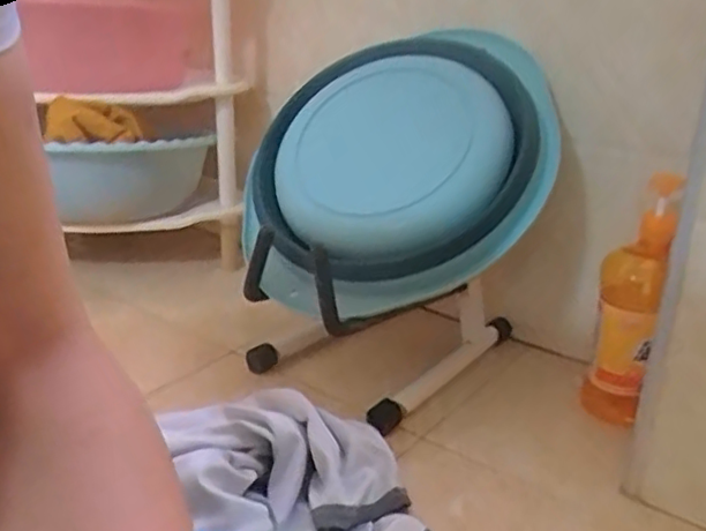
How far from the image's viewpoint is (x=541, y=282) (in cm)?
96.8

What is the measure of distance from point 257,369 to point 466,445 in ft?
0.903

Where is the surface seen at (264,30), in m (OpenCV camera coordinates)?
(-0.137, -0.366, 1.100)

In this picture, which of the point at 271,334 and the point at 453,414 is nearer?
the point at 453,414

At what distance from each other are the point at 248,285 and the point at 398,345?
0.906 ft

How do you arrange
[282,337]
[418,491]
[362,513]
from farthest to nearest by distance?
[282,337], [418,491], [362,513]

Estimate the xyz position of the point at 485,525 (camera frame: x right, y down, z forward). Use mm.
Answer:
(121, 238, 647)

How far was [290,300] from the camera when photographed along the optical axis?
31.43 inches

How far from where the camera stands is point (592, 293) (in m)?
0.863

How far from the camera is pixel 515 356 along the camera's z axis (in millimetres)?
948

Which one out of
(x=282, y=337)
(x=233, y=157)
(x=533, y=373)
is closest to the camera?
(x=533, y=373)

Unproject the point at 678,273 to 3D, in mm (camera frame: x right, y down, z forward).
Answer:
(273, 6, 591)

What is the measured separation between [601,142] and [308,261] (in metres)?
0.370

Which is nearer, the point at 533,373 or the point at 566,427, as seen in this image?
the point at 566,427

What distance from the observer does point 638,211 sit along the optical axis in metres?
0.774

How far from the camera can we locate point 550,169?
74.1 centimetres

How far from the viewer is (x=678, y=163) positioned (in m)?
0.691

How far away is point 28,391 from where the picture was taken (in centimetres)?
28.2

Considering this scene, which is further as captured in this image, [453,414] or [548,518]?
[453,414]

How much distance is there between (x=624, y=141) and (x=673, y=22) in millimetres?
154

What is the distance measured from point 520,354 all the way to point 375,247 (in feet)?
0.880

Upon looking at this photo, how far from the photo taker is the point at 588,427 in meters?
0.790

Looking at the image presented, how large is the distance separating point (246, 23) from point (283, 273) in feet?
1.635
